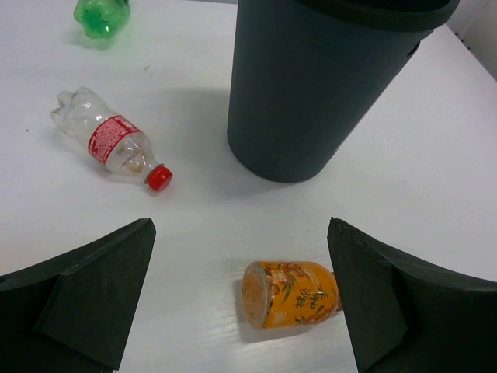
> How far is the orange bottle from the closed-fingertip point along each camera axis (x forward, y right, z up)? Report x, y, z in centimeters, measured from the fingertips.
[12.3, 3.7, -7.8]
